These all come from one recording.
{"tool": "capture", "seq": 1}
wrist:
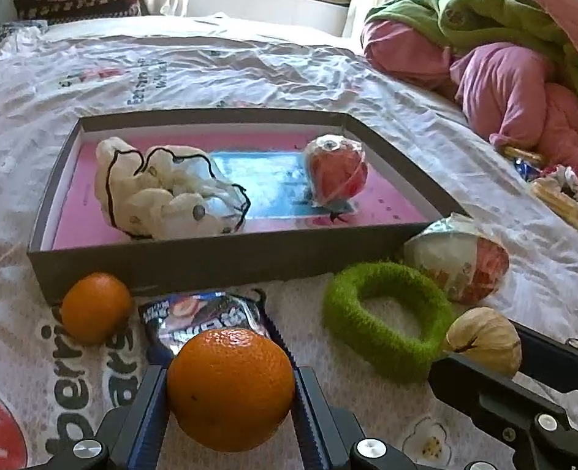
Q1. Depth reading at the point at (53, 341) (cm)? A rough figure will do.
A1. 16

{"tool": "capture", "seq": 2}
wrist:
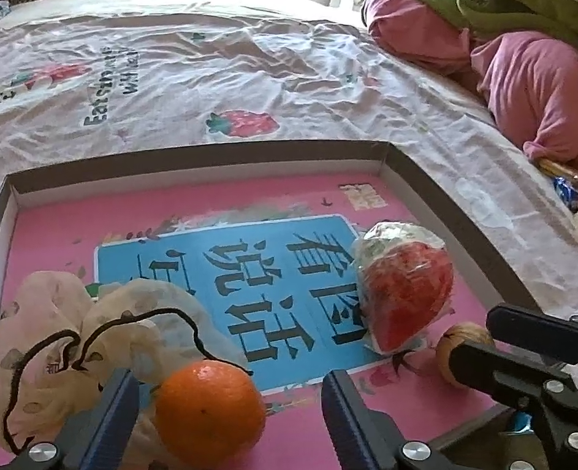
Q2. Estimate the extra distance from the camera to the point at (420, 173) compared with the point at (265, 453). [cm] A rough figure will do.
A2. 15

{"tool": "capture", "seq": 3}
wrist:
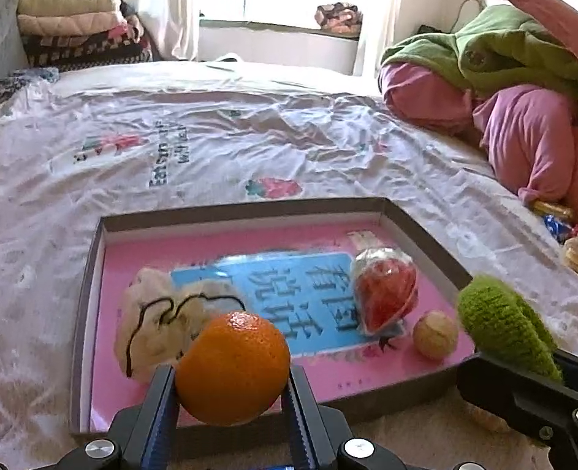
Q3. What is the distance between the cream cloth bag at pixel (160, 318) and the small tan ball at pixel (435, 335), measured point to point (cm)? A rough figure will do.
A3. 18

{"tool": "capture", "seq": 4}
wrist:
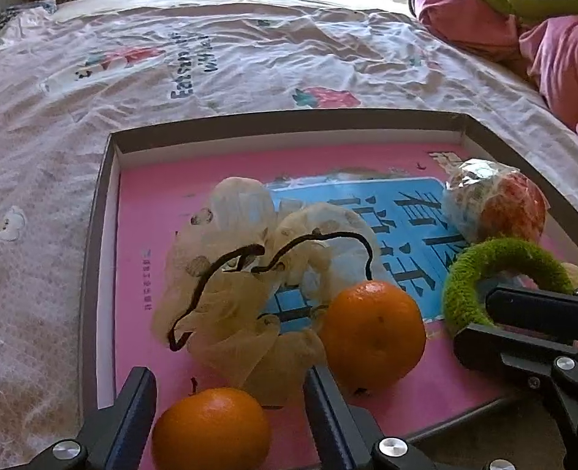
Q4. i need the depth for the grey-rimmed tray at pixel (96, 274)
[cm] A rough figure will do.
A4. 15

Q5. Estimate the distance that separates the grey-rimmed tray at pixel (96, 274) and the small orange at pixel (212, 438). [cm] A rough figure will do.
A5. 9

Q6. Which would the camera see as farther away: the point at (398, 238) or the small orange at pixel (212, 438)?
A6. point at (398, 238)

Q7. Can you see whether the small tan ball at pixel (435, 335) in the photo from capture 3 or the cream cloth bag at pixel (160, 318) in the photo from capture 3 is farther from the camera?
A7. small tan ball

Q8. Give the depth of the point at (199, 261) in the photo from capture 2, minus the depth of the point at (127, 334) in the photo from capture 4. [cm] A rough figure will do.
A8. 6

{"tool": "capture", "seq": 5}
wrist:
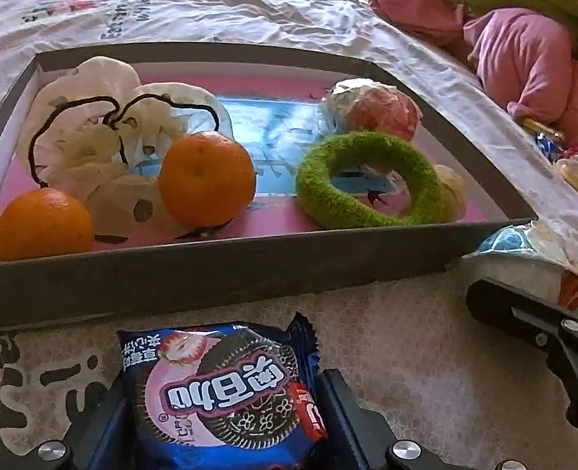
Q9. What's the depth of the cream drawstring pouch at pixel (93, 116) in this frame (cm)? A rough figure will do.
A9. 14

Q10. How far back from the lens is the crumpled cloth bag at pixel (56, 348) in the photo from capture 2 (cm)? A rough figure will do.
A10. 10

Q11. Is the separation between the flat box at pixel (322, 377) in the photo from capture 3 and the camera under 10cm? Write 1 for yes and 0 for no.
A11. 0

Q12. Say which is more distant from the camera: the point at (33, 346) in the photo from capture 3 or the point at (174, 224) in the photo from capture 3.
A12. point at (174, 224) in the photo from capture 3

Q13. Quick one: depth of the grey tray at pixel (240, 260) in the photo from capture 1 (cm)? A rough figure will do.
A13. 21

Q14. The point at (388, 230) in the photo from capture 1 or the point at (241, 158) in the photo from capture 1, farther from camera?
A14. point at (241, 158) in the photo from capture 1

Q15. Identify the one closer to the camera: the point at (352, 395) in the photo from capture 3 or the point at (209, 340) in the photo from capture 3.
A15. point at (209, 340) in the photo from capture 3

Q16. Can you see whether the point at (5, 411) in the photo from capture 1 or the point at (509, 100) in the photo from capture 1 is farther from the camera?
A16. point at (509, 100) in the photo from capture 1

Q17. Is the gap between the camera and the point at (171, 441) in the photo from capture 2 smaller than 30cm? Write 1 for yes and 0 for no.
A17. 1

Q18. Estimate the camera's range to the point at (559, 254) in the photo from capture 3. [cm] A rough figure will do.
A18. 45

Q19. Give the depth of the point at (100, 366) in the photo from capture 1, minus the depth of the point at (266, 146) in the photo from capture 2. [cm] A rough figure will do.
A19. -12

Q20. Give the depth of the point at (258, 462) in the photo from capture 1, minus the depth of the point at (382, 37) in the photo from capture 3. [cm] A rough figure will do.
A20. -252

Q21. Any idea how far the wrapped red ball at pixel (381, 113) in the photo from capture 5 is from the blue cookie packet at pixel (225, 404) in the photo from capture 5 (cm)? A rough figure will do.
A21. 18

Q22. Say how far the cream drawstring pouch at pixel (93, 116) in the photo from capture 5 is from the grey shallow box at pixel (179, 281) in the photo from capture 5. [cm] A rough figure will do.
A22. 8

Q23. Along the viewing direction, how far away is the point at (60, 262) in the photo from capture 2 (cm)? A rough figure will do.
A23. 19

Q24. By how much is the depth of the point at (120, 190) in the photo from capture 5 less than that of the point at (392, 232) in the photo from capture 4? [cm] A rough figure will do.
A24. 8

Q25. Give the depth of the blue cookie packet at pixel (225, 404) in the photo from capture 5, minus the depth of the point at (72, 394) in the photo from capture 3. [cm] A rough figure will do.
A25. -7

